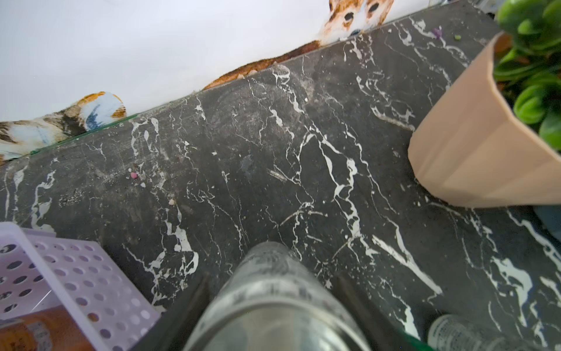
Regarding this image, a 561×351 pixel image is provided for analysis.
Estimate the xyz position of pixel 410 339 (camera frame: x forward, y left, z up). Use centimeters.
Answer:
(18.3, -12.7, -14.7)

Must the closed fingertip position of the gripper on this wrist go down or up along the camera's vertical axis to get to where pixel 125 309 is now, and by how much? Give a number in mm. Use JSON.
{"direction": "down", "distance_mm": 57}

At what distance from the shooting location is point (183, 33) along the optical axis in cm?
24.0

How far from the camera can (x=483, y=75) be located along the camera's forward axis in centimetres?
14.0

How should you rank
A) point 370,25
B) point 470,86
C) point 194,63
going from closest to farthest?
point 470,86, point 194,63, point 370,25

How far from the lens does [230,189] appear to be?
0.781 ft

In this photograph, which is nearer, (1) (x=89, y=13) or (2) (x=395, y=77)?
(1) (x=89, y=13)

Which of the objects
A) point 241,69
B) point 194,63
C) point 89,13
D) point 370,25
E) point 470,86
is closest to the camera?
point 470,86

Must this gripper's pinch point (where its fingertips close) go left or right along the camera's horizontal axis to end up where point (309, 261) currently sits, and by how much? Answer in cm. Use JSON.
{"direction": "right", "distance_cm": 3.8}

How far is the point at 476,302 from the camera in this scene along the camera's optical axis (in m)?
0.20

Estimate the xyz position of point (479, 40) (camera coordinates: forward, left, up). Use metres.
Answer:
(0.312, -0.327, 0.195)

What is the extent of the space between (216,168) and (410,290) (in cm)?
24.7

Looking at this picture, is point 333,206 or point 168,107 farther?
point 168,107

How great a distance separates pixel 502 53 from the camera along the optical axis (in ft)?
0.51

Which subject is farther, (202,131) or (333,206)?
(202,131)

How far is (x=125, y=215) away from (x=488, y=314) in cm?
39.7

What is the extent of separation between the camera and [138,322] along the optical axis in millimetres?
162

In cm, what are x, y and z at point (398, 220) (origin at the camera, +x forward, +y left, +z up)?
(22.4, -14.2, -5.3)

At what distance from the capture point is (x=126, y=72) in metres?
0.25

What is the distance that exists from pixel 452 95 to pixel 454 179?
72 mm

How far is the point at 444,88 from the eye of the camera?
0.28 m

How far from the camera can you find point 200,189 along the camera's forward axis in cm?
23.8

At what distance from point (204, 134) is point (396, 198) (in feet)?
0.83

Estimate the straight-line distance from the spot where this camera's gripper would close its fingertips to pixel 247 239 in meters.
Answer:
0.13

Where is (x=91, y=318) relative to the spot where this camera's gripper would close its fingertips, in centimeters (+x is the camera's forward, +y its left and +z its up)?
(4.0, 12.6, -4.5)

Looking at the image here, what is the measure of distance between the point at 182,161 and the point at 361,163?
0.746 feet

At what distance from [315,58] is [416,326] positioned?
1.098 feet
